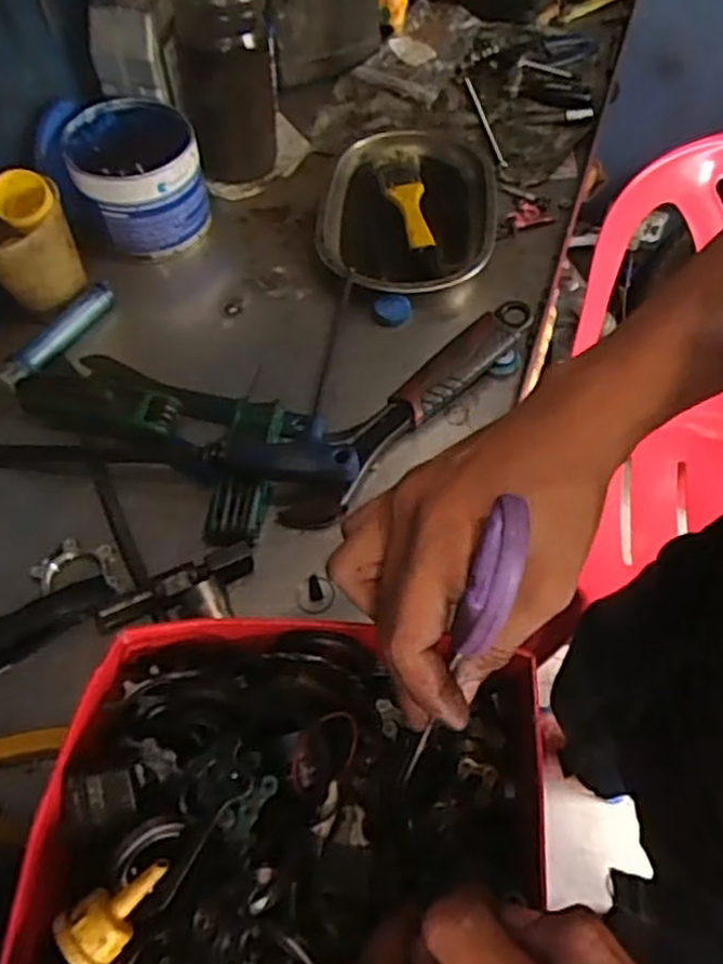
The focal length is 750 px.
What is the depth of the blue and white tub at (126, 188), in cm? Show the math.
Opposite edges: (137, 99), (137, 257)
Real span across the line of sight ≈ 13.6 cm
Apparent span = 257 - 99 = 158 px
Distance = focal length * real span / apparent span = 750 * 13.6 / 158 = 64.6 cm
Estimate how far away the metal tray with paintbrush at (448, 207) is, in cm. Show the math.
Opposite edges: (318, 213), (498, 213)
Real span across the line of sight ≈ 16.4 cm
Apparent span = 498 - 318 = 180 px
Distance = focal length * real span / apparent span = 750 * 16.4 / 180 = 68.3 cm
